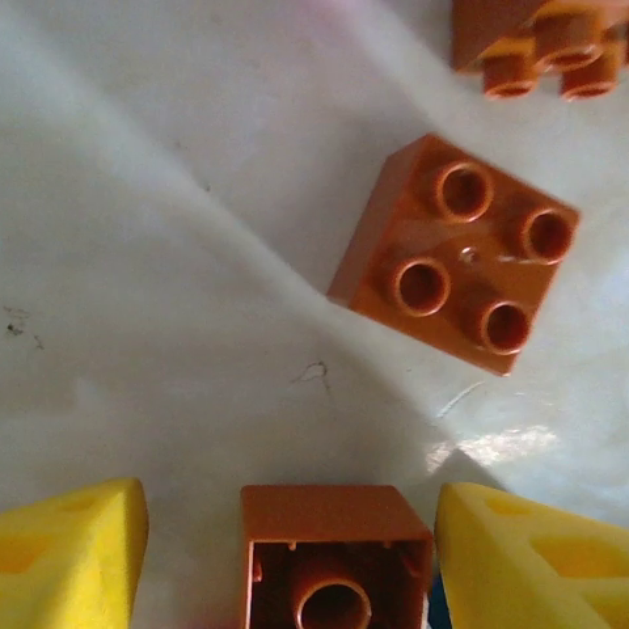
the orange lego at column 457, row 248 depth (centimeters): 8.5
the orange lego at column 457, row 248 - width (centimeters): 3.4
